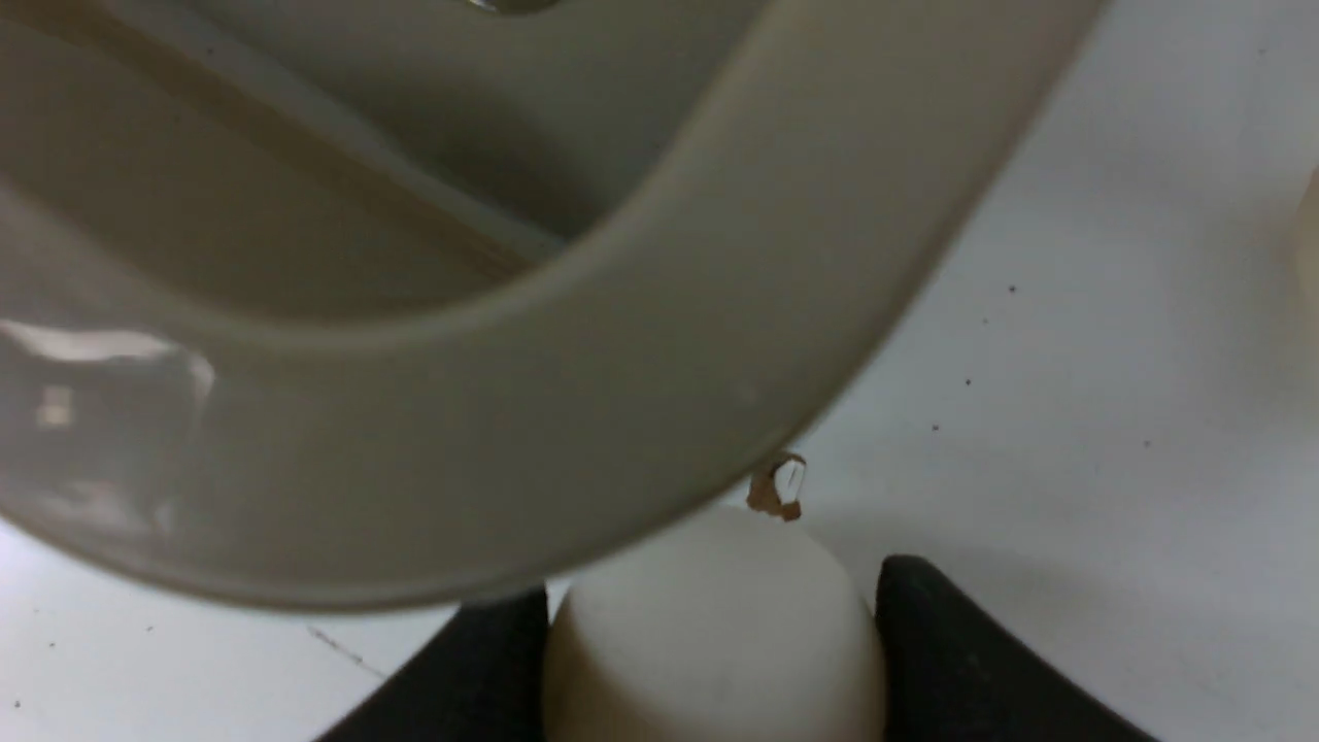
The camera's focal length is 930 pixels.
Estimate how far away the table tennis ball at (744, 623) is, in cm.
10.2
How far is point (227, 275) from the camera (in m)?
0.143
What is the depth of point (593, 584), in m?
0.101
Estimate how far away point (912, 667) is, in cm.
10.0
